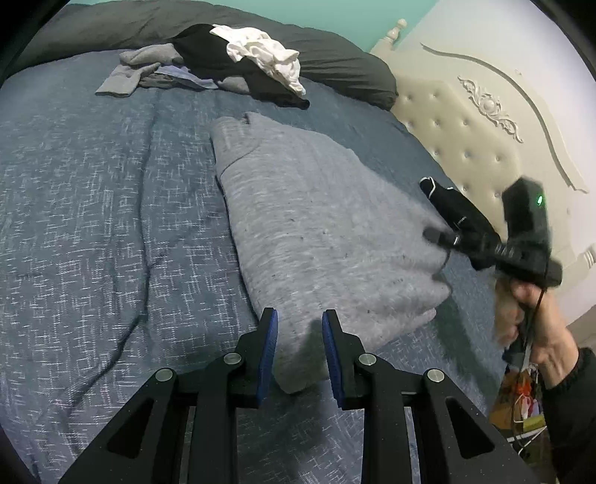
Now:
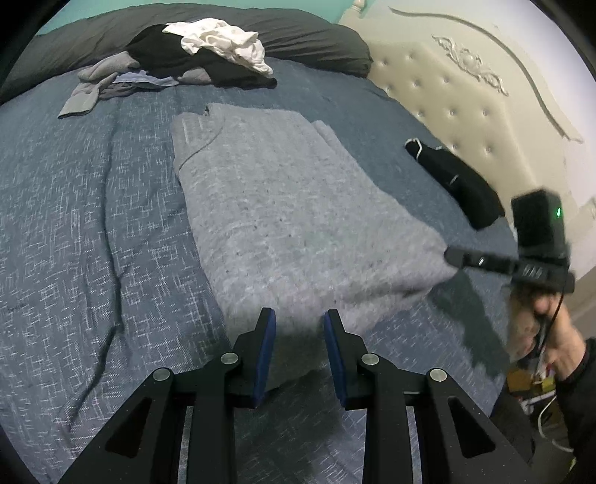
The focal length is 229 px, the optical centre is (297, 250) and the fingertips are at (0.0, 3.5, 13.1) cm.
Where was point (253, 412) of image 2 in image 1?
[261, 413]
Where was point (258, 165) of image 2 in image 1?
[300, 176]
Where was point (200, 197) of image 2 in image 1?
[245, 203]
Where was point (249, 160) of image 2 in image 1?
[291, 171]
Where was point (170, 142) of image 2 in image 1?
[210, 144]
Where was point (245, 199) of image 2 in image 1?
[290, 210]
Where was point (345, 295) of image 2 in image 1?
[376, 307]
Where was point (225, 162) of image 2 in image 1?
[269, 172]
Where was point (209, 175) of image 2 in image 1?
[255, 183]
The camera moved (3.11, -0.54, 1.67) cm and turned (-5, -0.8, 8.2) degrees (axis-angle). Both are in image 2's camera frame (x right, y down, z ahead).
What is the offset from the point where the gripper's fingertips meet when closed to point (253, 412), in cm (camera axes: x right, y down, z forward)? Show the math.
Match in image 1: (261, 413)
Lens distortion: too large to triangulate
Depth ≈ 13.3 cm
Right of the camera ≈ -3.2 cm
Down from the camera ≈ 11.7 cm
Offset = (right, down, depth) - fingertips = (-3.2, 11.7, 13.3) - (0.0, 3.5, 13.1) = (-3.2, 8.2, 0.2) cm
Between the fingers? no
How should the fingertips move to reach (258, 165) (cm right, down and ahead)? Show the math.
Match in image 1: (300, 176)
Lens distortion: too large to triangulate
Depth ≈ 20.2 cm
Right of the camera ≈ -3.7 cm
Down from the camera ≈ -8.0 cm
Offset = (right, down, depth) - fingertips = (-3.7, -8.0, 20.2) - (0.0, 3.5, 13.1) = (-3.7, -11.5, 7.1) cm
Between the fingers? no
